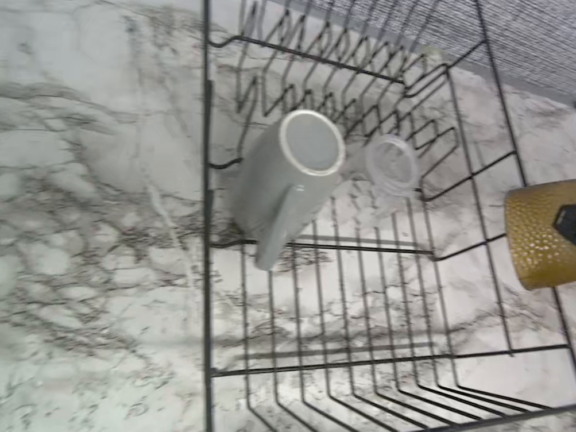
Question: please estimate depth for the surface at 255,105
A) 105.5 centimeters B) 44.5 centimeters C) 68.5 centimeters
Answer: B

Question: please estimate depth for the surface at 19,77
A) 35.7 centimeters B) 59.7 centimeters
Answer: A

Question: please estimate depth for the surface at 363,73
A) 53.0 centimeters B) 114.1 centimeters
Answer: A

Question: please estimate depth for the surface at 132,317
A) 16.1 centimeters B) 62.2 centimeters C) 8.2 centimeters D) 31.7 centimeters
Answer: D

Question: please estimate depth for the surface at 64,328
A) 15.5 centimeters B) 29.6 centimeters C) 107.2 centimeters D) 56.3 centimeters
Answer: B

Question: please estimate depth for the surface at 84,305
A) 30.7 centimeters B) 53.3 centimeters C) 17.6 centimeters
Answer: A

